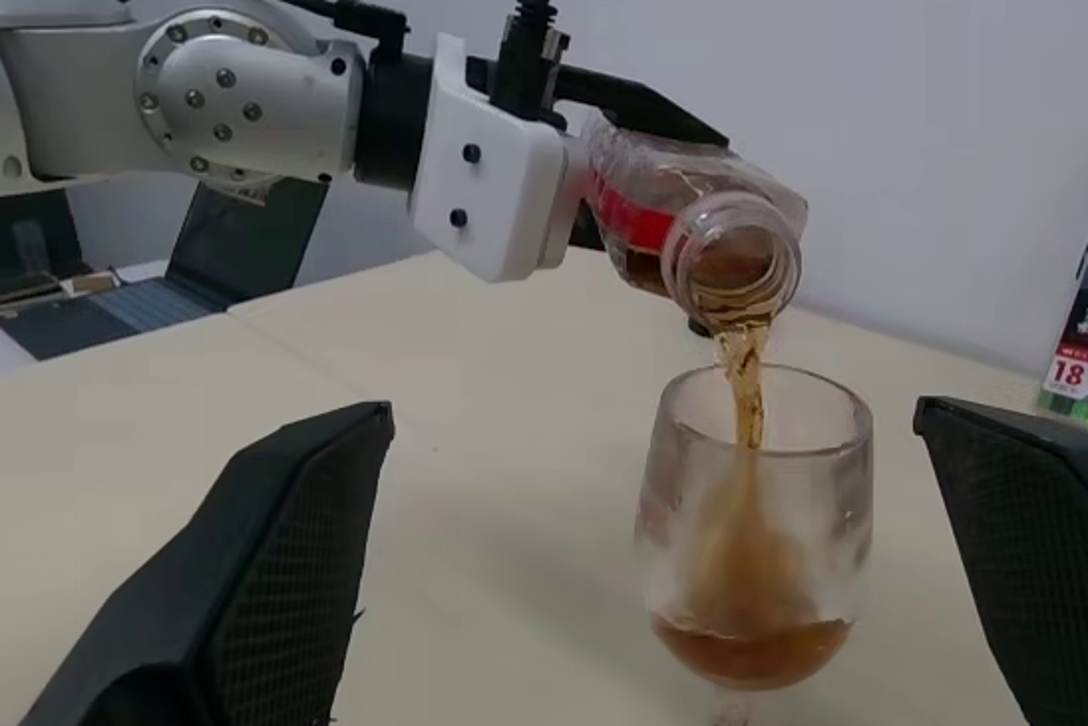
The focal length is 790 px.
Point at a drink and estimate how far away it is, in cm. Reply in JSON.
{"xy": [770, 661], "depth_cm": 21.4}
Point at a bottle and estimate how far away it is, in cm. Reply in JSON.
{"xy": [699, 227], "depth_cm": 20.8}
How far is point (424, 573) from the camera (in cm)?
37.6
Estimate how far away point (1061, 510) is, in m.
0.07
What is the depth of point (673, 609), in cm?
22.2
